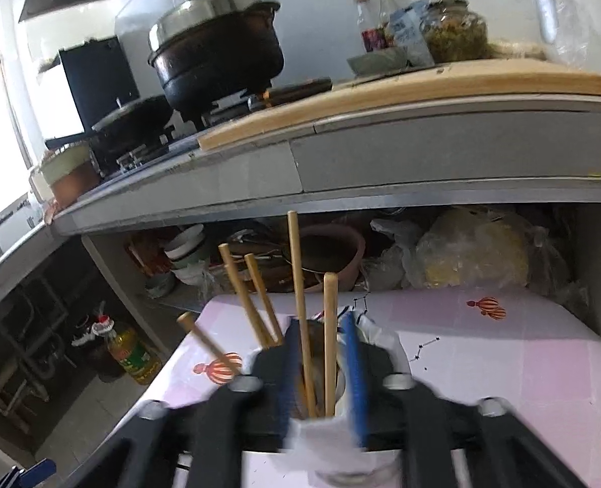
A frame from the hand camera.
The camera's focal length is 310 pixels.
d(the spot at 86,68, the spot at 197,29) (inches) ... 34
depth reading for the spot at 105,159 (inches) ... 31
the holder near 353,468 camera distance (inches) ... 8
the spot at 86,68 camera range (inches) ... 34
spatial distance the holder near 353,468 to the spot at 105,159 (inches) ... 38
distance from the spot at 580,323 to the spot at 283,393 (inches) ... 17
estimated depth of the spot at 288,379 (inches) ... 3
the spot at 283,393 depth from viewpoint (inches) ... 3
